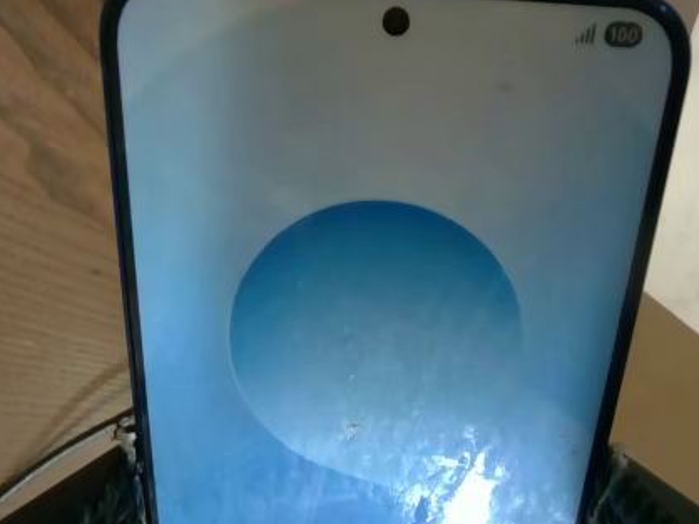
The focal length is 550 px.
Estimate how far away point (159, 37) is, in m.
0.065
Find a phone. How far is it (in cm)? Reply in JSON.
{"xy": [392, 146], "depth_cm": 6.9}
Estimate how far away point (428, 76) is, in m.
0.066
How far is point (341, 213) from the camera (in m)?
0.072
